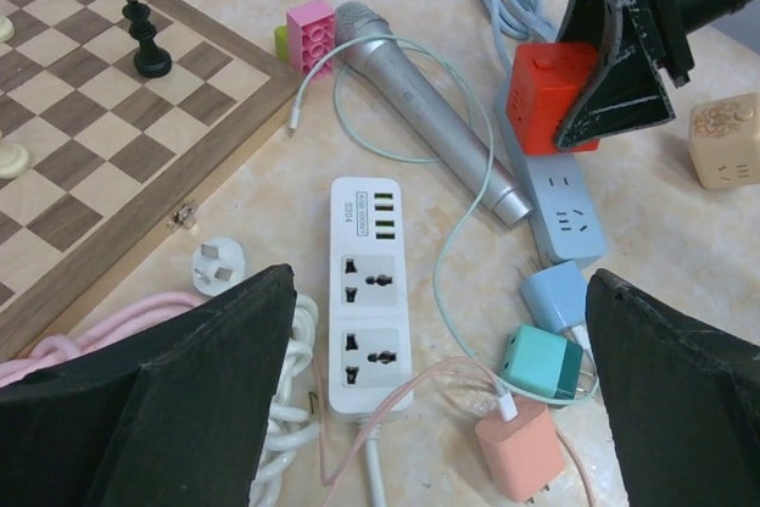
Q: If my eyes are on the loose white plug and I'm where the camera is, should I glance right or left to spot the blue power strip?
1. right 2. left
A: 1
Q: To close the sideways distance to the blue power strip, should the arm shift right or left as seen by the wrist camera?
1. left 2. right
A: 2
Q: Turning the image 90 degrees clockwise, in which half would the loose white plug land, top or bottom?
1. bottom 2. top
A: 2
